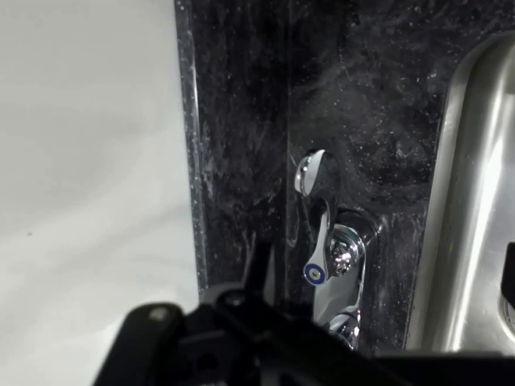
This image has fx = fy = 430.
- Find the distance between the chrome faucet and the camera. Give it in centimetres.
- 31.4 centimetres.
